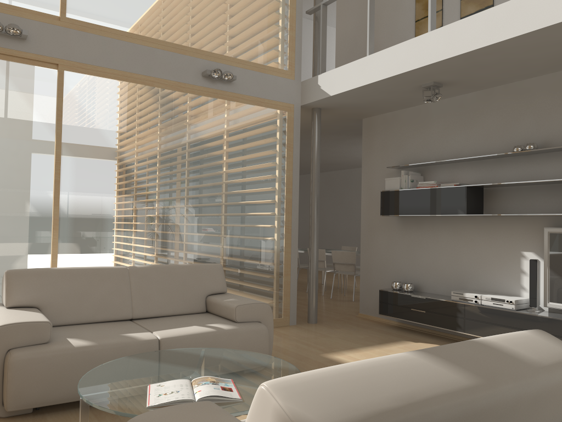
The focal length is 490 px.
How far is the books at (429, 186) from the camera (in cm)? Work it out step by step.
Edge pixels: (417, 186), (439, 185)
Actual size ≈ 25.6 cm
Apparent size = √((439 - 417)² + (186 - 185)²) = 22 px
Depth = focal length × actual size / apparent size = 490 × 25.6 / 22 = 570.2 cm
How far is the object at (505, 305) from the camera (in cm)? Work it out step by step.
Edge pixels: (481, 304), (529, 307)
Actual size ≈ 46.4 cm
Apparent size = √((529 - 481)² + (307 - 304)²) = 48 px
Depth = focal length × actual size / apparent size = 490 × 46.4 / 48 = 473.7 cm
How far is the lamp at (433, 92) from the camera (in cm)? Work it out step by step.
Edge pixels: (433, 82), (433, 102)
Actual size ≈ 21.2 cm
Apparent size = 102 - 82 = 20 px
Depth = focal length × actual size / apparent size = 490 × 21.2 / 20 = 519.4 cm
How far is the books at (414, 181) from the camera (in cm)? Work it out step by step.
Edge pixels: (415, 172), (415, 188)
Actual size ≈ 19.3 cm
Apparent size = 188 - 172 = 16 px
Depth = focal length × actual size / apparent size = 490 × 19.3 / 16 = 591.1 cm
